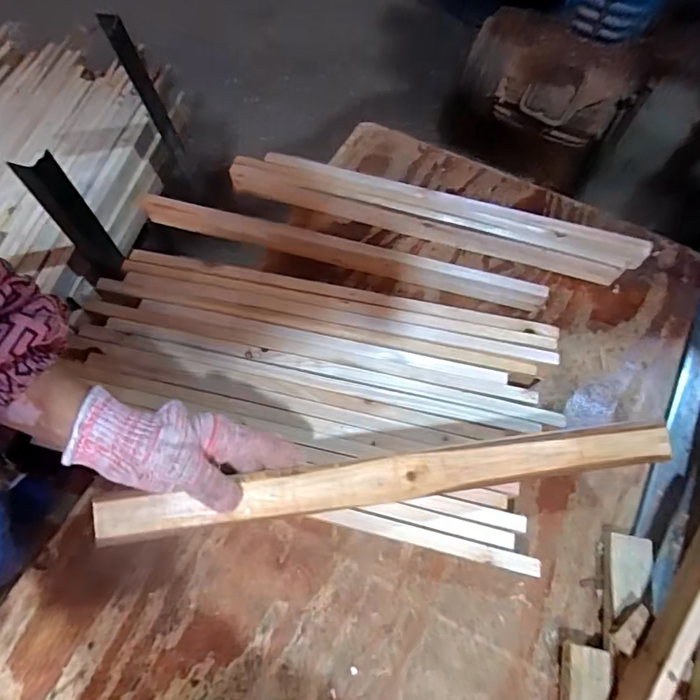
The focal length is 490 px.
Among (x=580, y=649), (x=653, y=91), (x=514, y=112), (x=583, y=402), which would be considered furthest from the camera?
(x=514, y=112)

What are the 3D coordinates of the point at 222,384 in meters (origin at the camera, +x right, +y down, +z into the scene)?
(-0.132, 0.036, 0.506)

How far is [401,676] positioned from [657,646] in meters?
0.218

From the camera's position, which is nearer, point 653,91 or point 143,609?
point 143,609

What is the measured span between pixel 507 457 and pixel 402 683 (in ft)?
0.738

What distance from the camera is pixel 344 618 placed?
0.456 m

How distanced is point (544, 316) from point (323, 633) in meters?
0.422

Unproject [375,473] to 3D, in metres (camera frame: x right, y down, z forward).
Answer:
(0.021, 0.103, 0.410)

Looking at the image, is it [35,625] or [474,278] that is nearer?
[35,625]

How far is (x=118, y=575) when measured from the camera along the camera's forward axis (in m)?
0.463

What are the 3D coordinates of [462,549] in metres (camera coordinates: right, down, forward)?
(0.104, 0.184, 0.450)

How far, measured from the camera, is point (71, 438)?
33.8 centimetres

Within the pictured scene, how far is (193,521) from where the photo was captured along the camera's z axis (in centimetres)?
38.7

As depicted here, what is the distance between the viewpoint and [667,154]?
85.2cm

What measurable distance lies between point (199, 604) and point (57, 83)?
3.194ft

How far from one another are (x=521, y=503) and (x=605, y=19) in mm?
596

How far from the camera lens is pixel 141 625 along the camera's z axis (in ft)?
1.471

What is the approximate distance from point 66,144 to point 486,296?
77.5cm

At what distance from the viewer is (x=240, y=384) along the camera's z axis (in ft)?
1.663

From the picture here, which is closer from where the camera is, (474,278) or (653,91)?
(474,278)

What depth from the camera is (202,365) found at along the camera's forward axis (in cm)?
51.3

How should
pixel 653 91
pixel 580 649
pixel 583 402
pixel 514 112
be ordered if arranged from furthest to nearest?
pixel 514 112
pixel 653 91
pixel 583 402
pixel 580 649

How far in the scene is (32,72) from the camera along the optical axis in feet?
3.122
